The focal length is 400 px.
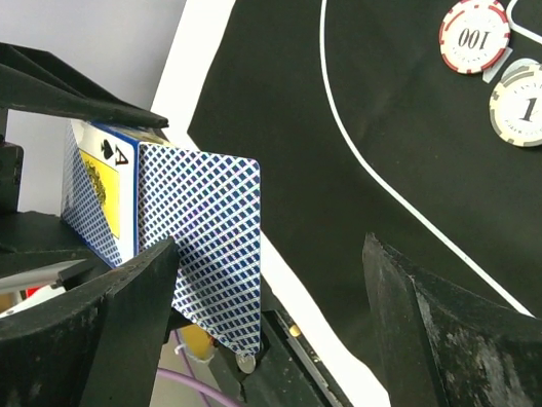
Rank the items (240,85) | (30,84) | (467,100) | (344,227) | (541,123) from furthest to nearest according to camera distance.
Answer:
(240,85)
(344,227)
(467,100)
(541,123)
(30,84)

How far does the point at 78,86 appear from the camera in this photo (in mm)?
212

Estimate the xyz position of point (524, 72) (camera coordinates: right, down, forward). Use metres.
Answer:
(0.138, -0.071, 0.210)

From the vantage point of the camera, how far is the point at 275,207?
38.0 centimetres

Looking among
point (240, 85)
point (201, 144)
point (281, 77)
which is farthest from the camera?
point (201, 144)

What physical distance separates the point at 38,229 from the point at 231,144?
233mm

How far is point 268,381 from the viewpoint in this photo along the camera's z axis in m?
0.403

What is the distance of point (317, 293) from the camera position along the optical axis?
348 millimetres

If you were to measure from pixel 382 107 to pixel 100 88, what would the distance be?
0.616 feet

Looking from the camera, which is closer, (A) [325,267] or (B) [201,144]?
(A) [325,267]

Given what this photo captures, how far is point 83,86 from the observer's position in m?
0.214

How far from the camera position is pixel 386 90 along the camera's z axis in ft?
0.936

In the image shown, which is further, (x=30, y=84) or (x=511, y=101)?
(x=511, y=101)

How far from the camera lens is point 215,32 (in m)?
0.429

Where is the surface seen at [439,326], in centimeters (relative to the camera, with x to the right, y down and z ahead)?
(3.2, 2.3, 7.5)

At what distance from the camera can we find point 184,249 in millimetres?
154

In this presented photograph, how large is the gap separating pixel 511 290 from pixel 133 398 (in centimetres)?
22.1

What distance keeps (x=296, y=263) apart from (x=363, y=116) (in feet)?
0.472

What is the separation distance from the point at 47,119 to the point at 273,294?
0.382 meters

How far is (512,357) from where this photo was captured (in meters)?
0.050

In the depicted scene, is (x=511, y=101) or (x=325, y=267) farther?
(x=325, y=267)

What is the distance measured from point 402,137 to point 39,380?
26.1 centimetres

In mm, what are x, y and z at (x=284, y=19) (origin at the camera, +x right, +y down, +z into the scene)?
(13, -164, 353)
